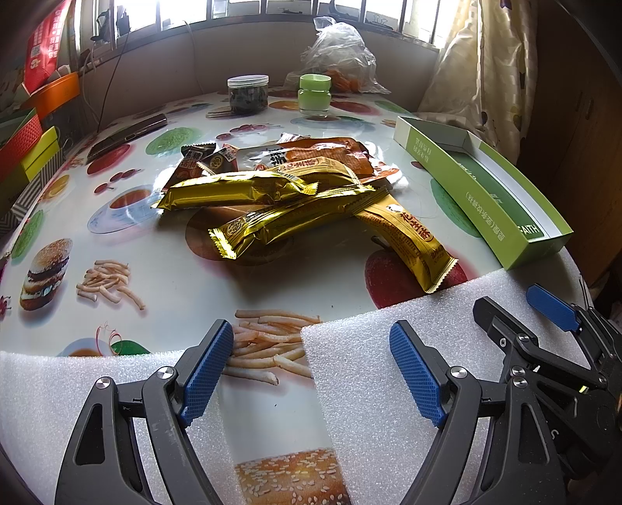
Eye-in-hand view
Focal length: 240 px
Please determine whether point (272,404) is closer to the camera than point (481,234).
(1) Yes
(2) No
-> 1
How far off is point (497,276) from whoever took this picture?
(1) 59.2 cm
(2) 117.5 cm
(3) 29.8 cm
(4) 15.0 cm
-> 4
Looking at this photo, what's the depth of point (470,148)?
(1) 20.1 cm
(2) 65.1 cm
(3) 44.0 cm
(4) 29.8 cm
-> 4
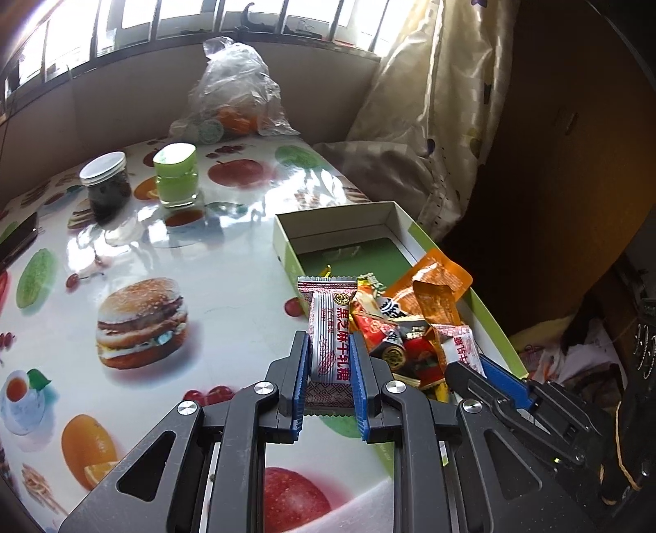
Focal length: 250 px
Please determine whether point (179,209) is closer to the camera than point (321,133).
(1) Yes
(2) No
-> 1
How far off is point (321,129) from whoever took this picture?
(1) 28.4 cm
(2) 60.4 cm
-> 2
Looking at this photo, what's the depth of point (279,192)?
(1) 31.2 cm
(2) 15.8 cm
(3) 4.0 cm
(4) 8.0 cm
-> 1
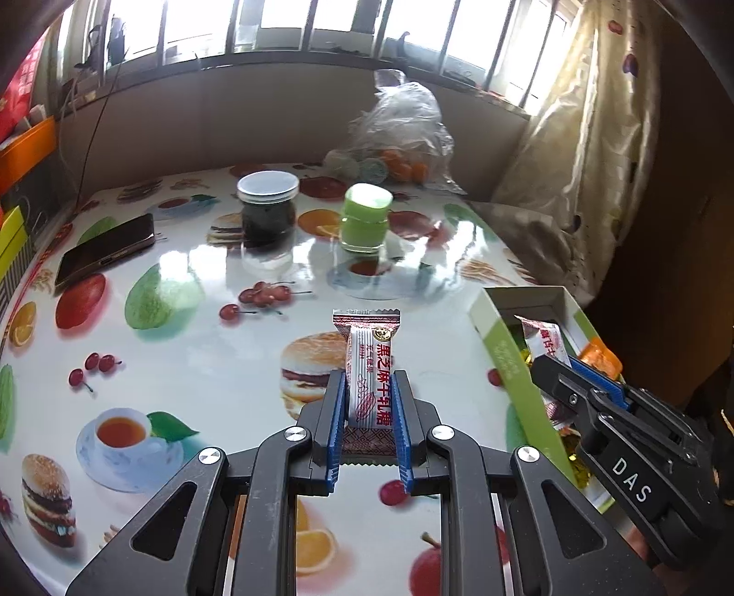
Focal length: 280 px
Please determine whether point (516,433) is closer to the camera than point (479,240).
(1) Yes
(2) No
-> 1
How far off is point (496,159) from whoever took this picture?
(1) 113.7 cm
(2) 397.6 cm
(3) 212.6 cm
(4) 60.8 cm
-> 4
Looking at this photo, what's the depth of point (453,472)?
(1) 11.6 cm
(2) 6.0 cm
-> 2
